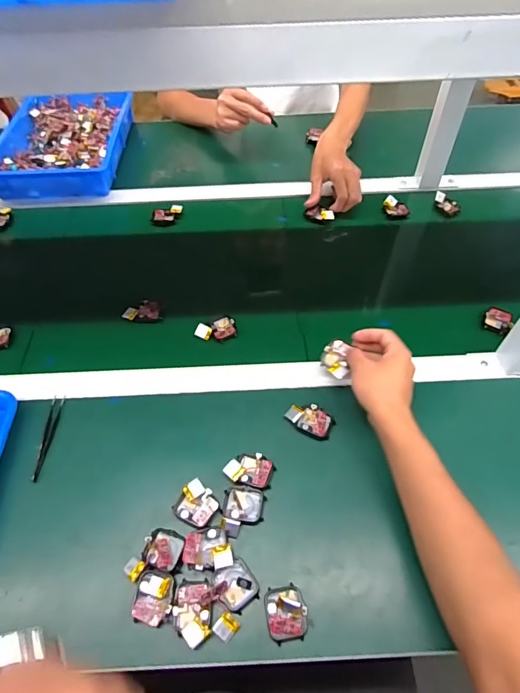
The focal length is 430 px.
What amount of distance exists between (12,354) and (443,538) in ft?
1.961

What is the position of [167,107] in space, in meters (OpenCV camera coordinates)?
(-0.213, -0.551, 0.982)

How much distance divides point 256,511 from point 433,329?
0.384 metres

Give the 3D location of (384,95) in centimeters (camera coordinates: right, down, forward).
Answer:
(32.0, -64.6, 109.7)

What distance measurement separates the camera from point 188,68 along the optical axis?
0.303m

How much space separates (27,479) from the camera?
1.645 ft

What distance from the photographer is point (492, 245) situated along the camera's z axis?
2.653 ft

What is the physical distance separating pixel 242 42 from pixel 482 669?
50.8cm

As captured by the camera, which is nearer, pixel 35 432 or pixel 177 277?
pixel 35 432

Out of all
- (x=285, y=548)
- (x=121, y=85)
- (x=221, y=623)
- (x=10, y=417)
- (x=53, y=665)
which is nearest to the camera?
(x=53, y=665)

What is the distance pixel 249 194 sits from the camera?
814mm

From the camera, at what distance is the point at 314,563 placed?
0.451m

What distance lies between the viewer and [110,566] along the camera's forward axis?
1.505 ft

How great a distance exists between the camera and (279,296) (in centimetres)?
127.6

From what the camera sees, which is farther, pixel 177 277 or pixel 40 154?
pixel 177 277

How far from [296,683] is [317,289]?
3.073 feet

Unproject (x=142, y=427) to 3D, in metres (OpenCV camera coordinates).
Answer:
(-0.149, 0.102, 0.542)

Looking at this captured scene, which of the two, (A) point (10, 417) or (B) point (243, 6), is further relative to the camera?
(A) point (10, 417)

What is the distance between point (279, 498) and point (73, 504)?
0.238 metres

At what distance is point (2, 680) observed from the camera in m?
0.244

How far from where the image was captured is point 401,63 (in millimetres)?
301

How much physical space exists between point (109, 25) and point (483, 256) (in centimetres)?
77.1

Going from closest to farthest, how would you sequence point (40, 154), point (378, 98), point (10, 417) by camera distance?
point (10, 417) → point (40, 154) → point (378, 98)
